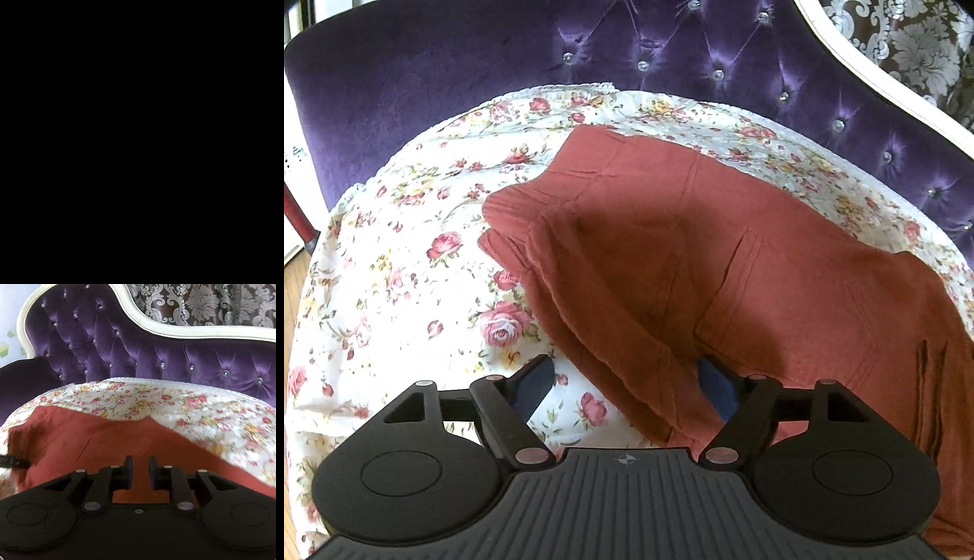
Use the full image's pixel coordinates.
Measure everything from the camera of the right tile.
Let me know the depth of the point at [490, 158]. (in inches) 9.6
How far into the scene is the floral-print sheet at [392, 266], counting from the camera (inches)? 7.2
Give the 3D distance separating the floral-print sheet at [392, 266] and the point at [532, 381]. (in inches) 6.3
Which is the more faraway one, the point at [532, 381] or the point at [475, 78]? point at [475, 78]
Work out whether the point at [398, 166] or the point at [734, 119] is the more distant one. point at [734, 119]
